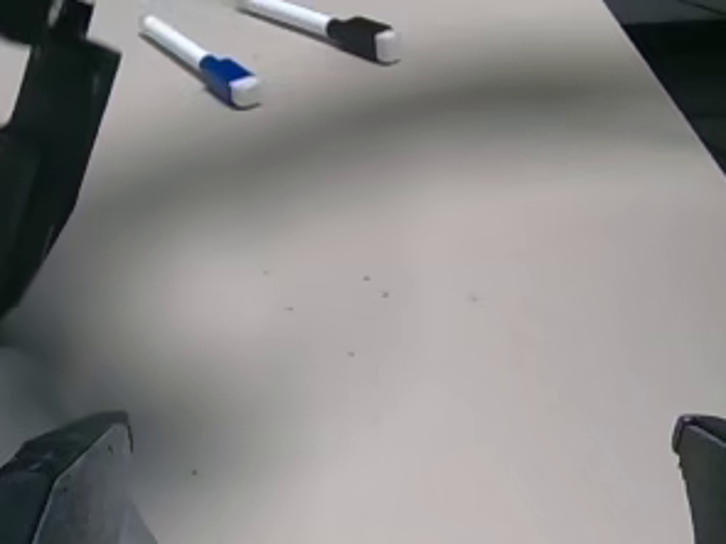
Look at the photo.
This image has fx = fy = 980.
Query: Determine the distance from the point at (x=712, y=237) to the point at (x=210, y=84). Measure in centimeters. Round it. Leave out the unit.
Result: 22
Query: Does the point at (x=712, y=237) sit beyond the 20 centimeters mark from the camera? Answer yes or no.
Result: yes
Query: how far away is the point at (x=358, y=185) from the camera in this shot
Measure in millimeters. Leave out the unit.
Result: 342
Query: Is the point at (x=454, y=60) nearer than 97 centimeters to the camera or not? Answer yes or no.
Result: yes
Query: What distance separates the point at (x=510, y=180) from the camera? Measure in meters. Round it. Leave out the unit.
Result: 0.34
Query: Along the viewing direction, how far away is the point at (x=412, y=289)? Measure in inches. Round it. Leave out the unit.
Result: 11
